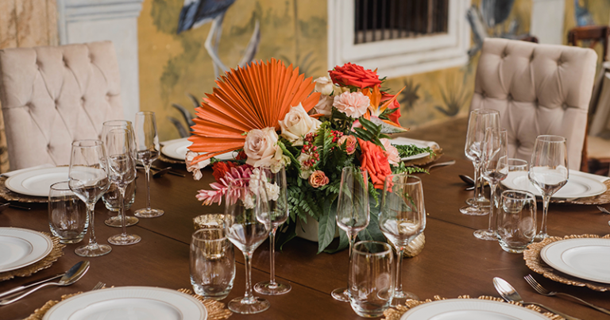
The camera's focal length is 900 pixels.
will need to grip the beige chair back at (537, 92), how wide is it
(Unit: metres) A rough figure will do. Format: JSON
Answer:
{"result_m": 0.4}
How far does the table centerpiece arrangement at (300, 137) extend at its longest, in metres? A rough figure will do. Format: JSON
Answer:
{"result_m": 0.5}
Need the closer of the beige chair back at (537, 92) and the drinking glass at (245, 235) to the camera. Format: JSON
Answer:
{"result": "drinking glass"}
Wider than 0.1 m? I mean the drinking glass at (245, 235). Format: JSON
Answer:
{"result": false}
